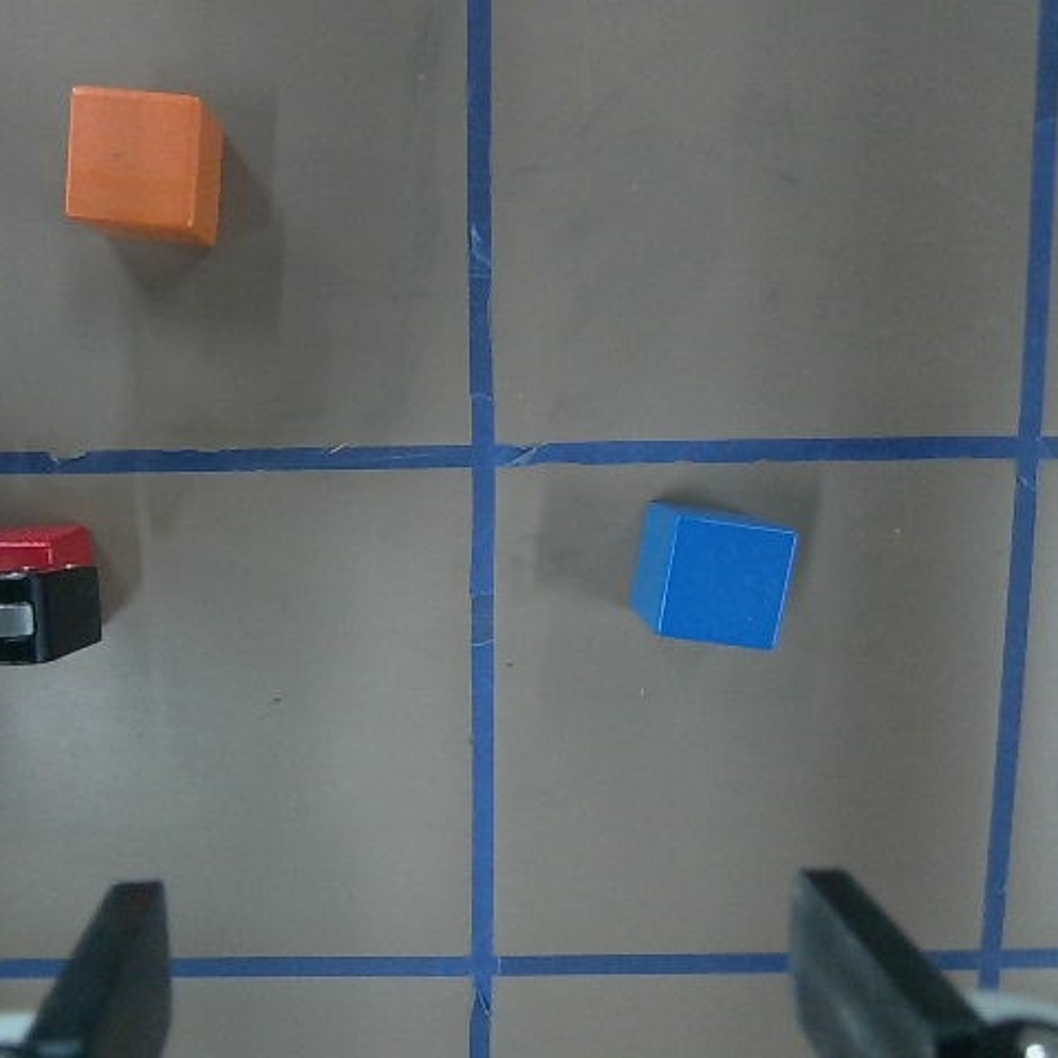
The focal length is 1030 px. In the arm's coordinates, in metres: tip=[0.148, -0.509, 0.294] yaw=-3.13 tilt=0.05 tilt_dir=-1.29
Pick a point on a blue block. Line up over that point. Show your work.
Blue block: at (713, 567)
Spot straight below the gripper: (434, 614)
Gap right in the picture ≈ 0.108 m
Gap up in the picture ≈ 0.024 m
Picture right, in the arm's axes = (cos(yaw), sin(yaw)) = (cos(-3.13), sin(-3.13)) = (-1.000, -0.012)
Picture up, in the arm's axes = (-sin(yaw), cos(yaw)) = (0.012, -1.000)
Move = gap right · picture right + gap up · picture up = 0.108 · (-1.000, -0.012) + 0.024 · (0.012, -1.000) = (-0.108, -0.025) m
Goal = tip + move = (0.148, -0.509) + (-0.108, -0.025) = (0.040, -0.534) m
Distance to move = √((-0.108)² + (-0.025)²) = 0.111 m
Lined up already (within 0.02 m)? 0.111 ≥ 0.02, so no
